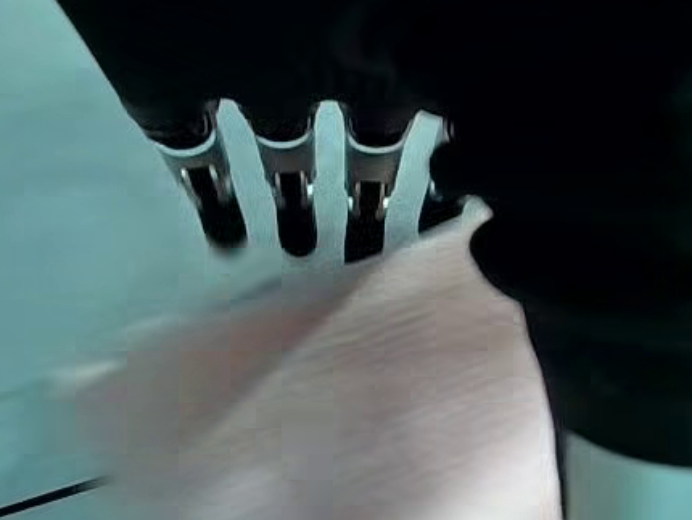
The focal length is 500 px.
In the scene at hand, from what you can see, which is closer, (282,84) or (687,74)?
(687,74)

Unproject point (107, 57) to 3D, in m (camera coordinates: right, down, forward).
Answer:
(-0.039, -0.033, 0.086)

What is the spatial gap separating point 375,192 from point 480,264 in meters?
0.089

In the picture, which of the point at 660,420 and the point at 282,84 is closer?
the point at 660,420

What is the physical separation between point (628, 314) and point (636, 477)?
0.025 m

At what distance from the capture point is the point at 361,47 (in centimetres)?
7.3

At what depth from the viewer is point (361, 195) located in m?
0.172

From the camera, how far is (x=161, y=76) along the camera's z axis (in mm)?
89

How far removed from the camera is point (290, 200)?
18.1 centimetres

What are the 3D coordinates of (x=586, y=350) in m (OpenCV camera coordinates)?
(0.032, 0.012, 0.066)

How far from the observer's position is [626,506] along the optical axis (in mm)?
70

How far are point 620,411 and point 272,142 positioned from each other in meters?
0.123

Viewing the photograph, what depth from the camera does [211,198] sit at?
16.6 centimetres

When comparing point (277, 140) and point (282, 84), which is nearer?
point (282, 84)

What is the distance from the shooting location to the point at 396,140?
0.143m

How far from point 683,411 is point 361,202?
120 mm

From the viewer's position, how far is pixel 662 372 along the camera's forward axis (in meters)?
0.060

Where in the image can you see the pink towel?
(350, 433)
